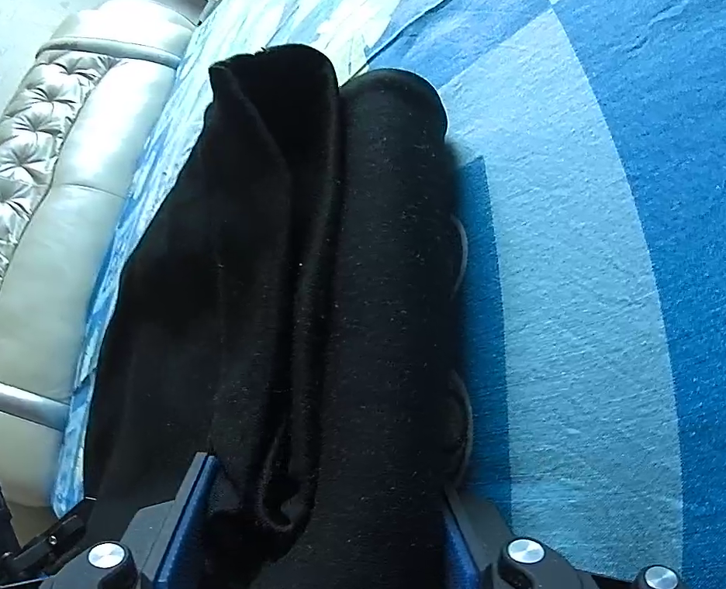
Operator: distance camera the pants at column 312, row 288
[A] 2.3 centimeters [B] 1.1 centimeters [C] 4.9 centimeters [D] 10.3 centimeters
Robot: [D] 10.3 centimeters
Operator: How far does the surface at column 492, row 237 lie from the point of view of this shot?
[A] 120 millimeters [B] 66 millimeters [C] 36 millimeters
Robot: [A] 120 millimeters
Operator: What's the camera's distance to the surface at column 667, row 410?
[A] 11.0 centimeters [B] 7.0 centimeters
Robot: [B] 7.0 centimeters
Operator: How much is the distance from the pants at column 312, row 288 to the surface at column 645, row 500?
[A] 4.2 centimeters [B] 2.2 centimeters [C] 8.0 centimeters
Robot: [C] 8.0 centimeters
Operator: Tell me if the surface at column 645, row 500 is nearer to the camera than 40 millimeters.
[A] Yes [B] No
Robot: [B] No
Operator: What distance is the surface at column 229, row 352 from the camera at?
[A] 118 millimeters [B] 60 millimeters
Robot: [A] 118 millimeters
